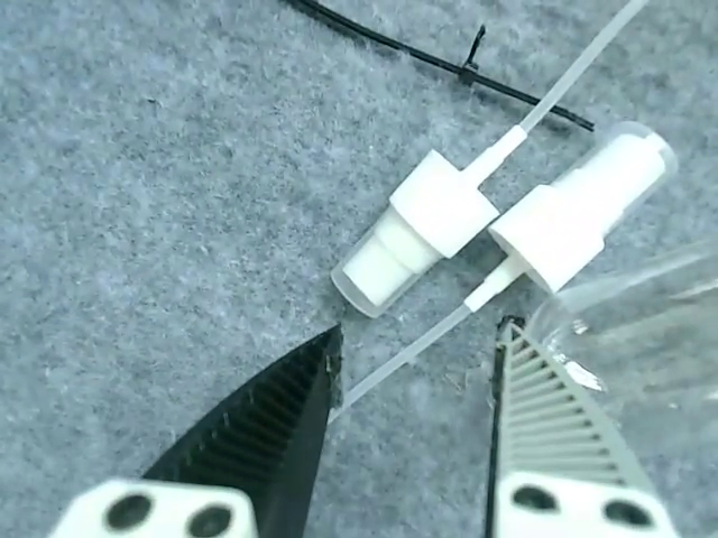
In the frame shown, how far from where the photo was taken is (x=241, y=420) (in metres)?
0.098

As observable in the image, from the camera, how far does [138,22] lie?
0.450 feet

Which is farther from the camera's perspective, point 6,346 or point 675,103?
point 6,346

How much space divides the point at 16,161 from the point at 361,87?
0.101 metres

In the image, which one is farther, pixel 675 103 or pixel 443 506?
pixel 443 506

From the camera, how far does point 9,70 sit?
142 mm

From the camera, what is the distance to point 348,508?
156 millimetres

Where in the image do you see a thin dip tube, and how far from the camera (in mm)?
(410, 354), 146 mm

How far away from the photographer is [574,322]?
0.142 m

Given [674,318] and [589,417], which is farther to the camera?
[674,318]

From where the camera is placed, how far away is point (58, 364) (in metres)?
0.155

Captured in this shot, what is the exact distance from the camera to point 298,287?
0.146 meters

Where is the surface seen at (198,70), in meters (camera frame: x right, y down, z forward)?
(-0.044, -0.054, 0.138)

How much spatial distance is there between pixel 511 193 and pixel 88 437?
0.147 m

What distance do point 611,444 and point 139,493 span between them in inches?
2.92

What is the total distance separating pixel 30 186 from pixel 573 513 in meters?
0.157

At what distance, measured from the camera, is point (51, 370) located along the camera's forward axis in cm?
15.6

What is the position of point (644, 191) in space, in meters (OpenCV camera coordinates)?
(0.070, -0.019, 0.125)
